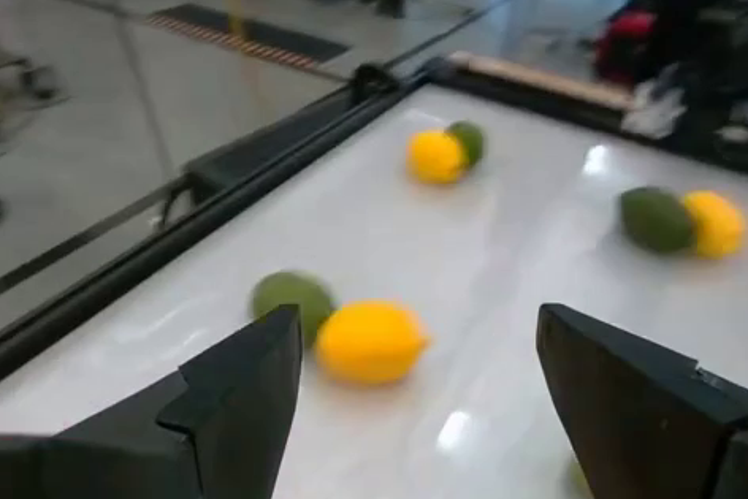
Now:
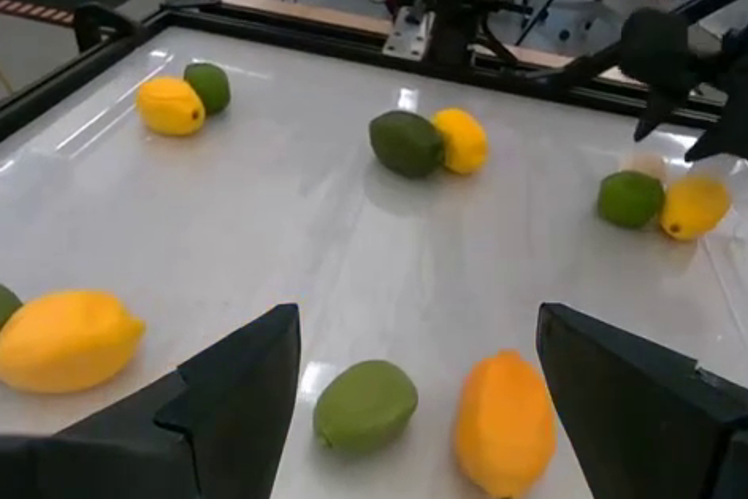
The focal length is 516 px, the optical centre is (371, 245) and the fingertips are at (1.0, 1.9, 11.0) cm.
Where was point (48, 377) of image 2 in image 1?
[356, 367]
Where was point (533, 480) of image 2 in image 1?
out of view
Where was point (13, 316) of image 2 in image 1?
[337, 312]
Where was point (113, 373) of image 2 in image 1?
[402, 374]
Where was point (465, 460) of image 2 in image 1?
out of view
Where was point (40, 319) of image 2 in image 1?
[358, 318]
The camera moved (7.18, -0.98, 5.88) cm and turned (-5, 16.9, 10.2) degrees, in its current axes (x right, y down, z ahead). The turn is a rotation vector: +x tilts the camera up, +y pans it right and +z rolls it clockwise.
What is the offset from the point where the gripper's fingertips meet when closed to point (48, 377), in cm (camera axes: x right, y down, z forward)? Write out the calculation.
Match in image 1: (356, 367)
Lens distortion: small
Corrected for the turn = (356, 367) rotated by (5, -16.9, -10.2) degrees = (219, 339)
Parallax in x = 219 - 48 = 171 px
Pixels from centre = 219 - 371 = -152 px
Depth = (focal length * move right - pixels from centre * move ahead) / parallax = (516 * 7.18 - (-152) * 5.88) / 171 = (3704.88 - (-893.76)) / 171 = 4598.64 / 171 = 26.9 cm
Right of the camera ≈ -17.1 cm
Down from the camera ≈ 6.9 cm
From the fingertips = (right, down, depth) - fingertips = (-17.1, 6.9, 26.9) - (1.0, 1.9, 11.0) = (-18.1, 5.0, 15.9) cm
Between the fingers? no
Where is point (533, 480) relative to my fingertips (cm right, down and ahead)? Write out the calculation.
Match in image 1: out of view, so can't triangulate
Estimated depth ≈ 24.5 cm
Right of the camera = (x - centre x) * depth / focal length = (533 - 371) * 24.5 / 516 = 7.7 cm
Down from the camera = (y - centre y) * depth / focal length = (480 - 245) * 24.5 / 516 = 11.2 cm
From the fingertips = (right, down, depth) - fingertips = (7.7, 11.2, 24.5) - (1.0, 1.9, 11.0) = (6.7, 9.3, 13.5) cm
Between the fingers? no
